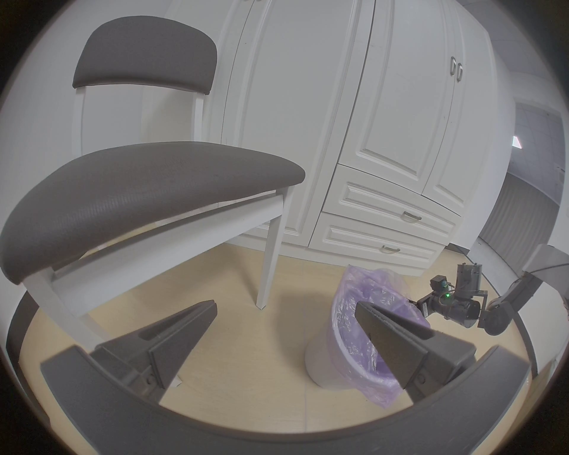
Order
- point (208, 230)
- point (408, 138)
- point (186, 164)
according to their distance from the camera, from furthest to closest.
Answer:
point (408, 138) → point (208, 230) → point (186, 164)

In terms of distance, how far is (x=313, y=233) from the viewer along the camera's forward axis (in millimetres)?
627

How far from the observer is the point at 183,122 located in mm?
413

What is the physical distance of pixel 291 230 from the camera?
628mm

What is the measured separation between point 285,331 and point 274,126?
0.635 m

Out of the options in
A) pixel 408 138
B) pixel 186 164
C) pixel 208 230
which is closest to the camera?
pixel 186 164

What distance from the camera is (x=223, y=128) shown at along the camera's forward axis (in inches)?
17.15

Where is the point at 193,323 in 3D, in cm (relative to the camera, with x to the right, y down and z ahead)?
(-4.9, 5.1, 6.7)

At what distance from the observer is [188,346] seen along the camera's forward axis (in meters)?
0.059

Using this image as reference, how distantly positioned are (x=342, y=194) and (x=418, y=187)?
33.1 centimetres

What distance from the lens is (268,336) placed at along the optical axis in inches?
15.34

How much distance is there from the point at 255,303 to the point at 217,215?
0.407 metres

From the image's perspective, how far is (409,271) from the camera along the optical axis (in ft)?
2.373

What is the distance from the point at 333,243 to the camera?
64.8cm

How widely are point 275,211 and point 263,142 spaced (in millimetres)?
321

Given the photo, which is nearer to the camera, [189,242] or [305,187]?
[189,242]

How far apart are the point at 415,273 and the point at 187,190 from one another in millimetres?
1115

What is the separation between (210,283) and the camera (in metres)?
0.496

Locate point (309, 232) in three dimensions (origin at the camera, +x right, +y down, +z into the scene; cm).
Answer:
(10.3, 1.9, 62.7)

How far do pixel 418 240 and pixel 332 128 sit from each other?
25.91 inches

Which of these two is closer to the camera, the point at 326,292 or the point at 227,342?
the point at 227,342

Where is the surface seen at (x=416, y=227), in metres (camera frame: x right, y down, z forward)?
(0.605, -0.001, 0.566)

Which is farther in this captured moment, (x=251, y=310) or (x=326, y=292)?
(x=326, y=292)
